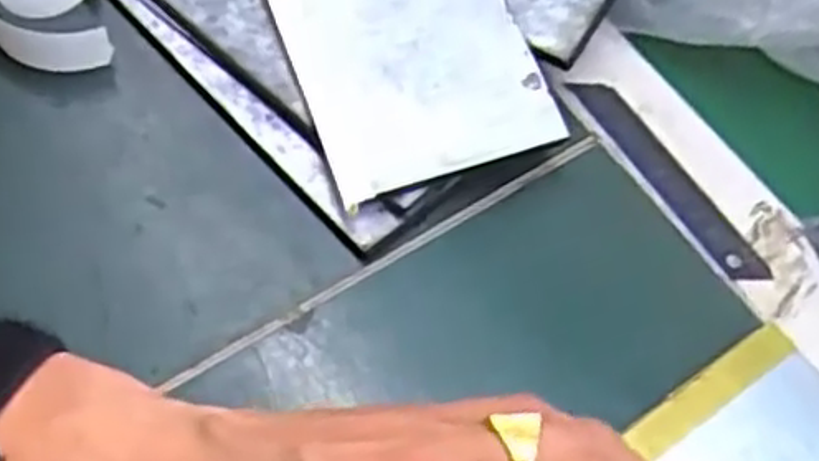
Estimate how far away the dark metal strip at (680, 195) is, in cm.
37.9
